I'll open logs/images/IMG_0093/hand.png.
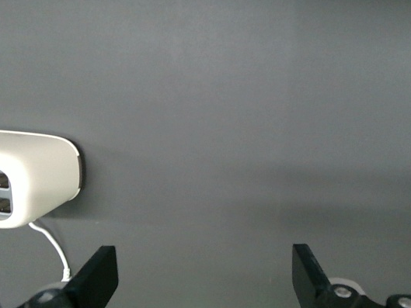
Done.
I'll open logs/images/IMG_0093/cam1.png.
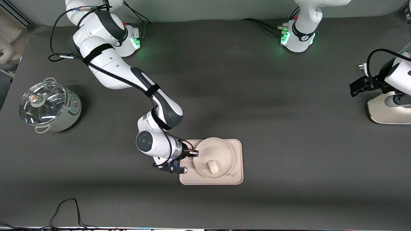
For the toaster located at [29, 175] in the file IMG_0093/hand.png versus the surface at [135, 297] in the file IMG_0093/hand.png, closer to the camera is the toaster located at [29, 175] in the file IMG_0093/hand.png.
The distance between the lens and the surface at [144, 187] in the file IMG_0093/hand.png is 0.631 m.
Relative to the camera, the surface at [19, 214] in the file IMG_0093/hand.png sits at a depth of 0.501 m.
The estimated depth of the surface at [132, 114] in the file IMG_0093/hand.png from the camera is 0.600 m.
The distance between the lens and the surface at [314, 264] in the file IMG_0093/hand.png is 0.124 m.
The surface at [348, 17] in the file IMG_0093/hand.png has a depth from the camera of 0.500 m.
